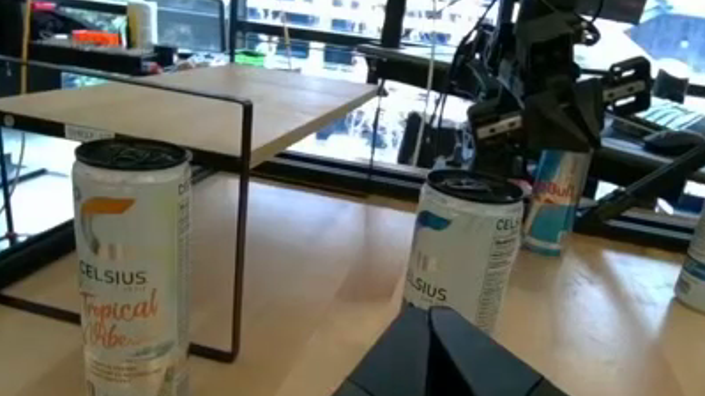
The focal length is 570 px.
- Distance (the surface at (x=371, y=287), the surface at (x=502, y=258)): 8.5 inches
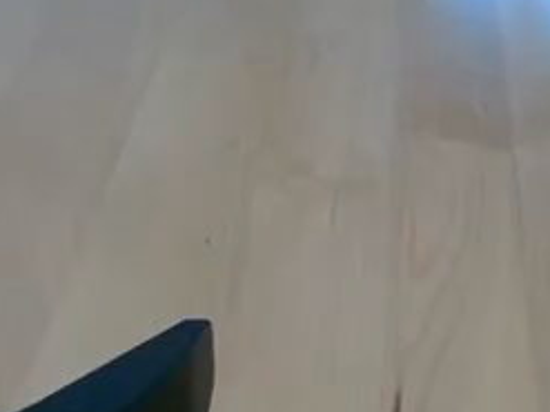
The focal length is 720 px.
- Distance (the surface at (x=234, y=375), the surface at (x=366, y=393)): 1.4 inches
